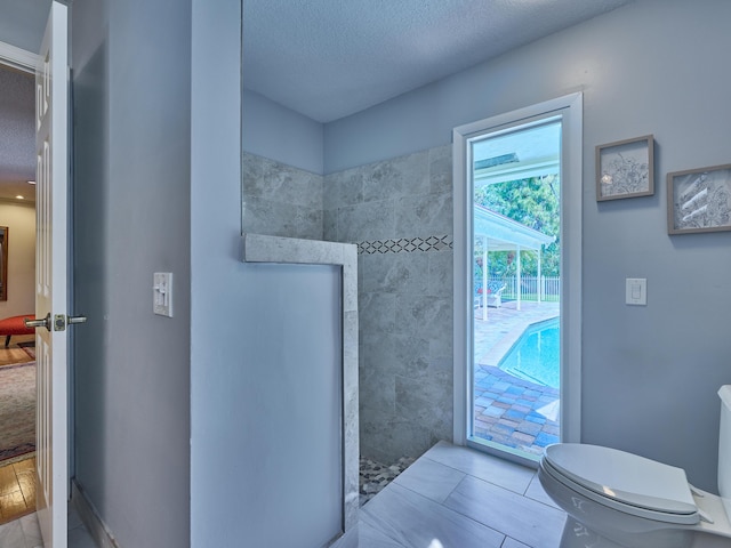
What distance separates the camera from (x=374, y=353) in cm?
266

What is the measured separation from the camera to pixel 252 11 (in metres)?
1.74

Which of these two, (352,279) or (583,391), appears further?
(583,391)

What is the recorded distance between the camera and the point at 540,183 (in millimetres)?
2115

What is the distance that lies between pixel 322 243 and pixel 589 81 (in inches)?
65.0

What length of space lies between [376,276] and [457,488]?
4.70ft

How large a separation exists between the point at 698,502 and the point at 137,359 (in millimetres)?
1865

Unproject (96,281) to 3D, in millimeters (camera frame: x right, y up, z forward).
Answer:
(-1154, -32, 1492)

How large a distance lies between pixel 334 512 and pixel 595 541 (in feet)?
3.01

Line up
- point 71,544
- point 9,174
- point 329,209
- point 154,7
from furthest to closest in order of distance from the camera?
point 9,174
point 329,209
point 71,544
point 154,7

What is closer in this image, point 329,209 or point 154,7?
point 154,7

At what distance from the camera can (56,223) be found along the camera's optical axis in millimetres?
1114

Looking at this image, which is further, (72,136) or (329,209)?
(329,209)

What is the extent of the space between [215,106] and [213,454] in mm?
969

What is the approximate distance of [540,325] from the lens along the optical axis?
2.13m

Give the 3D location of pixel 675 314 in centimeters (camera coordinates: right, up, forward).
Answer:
(139, -18, 156)

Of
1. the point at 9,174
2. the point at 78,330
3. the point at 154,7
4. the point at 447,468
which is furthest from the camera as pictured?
the point at 9,174

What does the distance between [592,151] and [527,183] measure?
46cm

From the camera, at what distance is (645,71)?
163 cm

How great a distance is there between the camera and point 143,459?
113cm

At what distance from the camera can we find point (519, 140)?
2.14 m

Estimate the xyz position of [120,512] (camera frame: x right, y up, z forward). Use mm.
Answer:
(-904, -878, 1283)

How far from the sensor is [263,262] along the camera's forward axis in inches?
41.6
